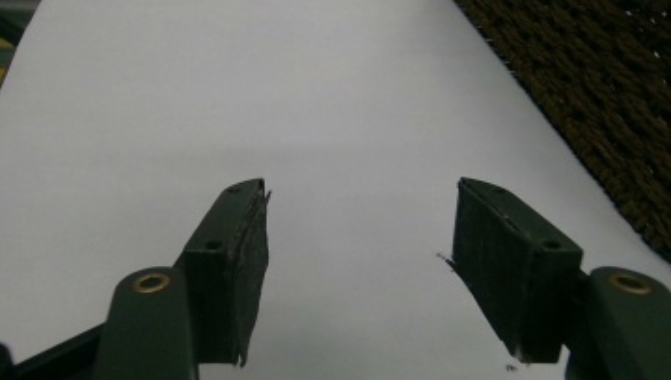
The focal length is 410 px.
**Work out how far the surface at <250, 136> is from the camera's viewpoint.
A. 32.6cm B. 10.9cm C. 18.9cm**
C.

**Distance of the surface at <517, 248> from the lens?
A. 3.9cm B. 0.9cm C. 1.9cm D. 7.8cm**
D.

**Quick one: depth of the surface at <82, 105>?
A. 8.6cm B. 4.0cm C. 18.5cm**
C.

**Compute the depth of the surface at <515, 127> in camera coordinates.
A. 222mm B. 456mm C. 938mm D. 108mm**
A.

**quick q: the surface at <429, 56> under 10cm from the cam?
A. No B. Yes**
A.

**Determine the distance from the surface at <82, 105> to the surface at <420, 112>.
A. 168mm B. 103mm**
A.

